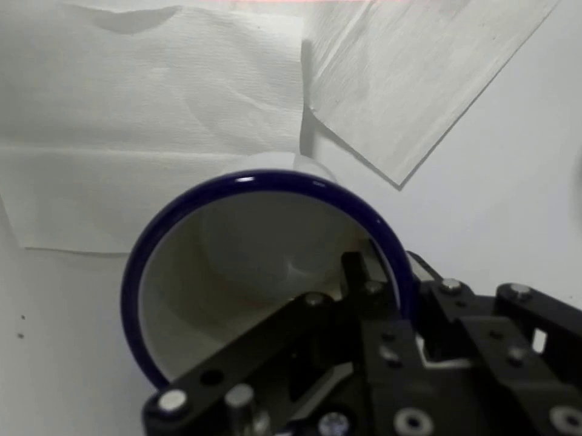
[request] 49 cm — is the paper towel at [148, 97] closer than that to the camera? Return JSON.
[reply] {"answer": true}
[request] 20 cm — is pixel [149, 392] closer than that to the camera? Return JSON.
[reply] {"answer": false}
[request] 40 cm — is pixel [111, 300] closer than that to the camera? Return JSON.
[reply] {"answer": true}
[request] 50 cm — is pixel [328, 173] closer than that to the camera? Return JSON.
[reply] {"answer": true}
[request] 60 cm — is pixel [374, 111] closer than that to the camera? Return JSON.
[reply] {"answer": true}
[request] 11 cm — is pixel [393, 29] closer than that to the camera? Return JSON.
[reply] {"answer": false}
